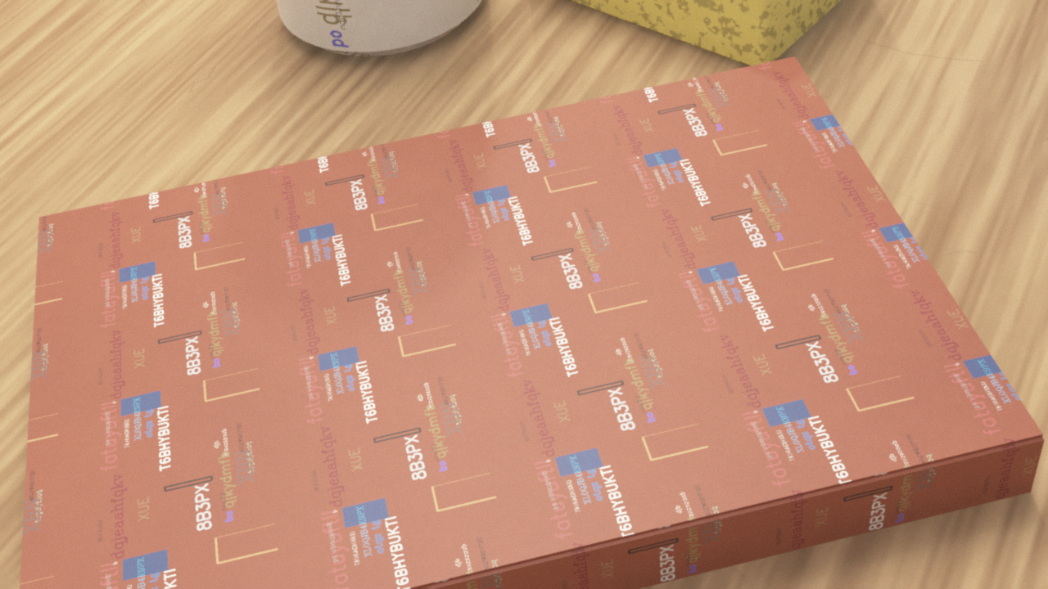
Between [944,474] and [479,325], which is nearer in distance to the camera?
[944,474]

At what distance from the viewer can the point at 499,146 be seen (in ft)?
1.373

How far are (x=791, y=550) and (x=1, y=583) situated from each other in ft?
0.640

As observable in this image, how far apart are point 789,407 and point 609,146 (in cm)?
11.3

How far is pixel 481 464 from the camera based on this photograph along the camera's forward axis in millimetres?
331

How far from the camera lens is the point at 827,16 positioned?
48.8 centimetres

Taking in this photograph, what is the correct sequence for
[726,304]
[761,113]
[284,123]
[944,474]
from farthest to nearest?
[284,123] > [761,113] > [726,304] > [944,474]

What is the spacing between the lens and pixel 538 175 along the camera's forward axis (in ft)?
1.335

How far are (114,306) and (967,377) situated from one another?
0.227 meters

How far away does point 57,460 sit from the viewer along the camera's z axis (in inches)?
13.59

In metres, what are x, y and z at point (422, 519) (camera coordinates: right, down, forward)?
(-0.024, 0.052, 0.321)

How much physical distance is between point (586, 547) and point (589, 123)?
0.510ft

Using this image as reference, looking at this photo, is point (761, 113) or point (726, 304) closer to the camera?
point (726, 304)

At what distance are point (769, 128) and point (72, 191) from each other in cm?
22.7

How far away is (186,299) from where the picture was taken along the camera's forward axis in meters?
0.383

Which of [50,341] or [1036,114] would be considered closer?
[50,341]

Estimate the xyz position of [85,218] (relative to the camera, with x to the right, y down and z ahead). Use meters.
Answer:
(-0.131, -0.023, 0.413)

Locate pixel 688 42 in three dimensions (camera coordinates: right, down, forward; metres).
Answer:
(0.057, -0.088, 0.481)

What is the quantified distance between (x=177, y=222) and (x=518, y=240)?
103 mm

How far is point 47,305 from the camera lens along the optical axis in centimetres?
38.7

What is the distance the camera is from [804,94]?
423mm

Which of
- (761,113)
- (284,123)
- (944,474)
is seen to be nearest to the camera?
(944,474)

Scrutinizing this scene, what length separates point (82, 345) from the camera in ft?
1.226
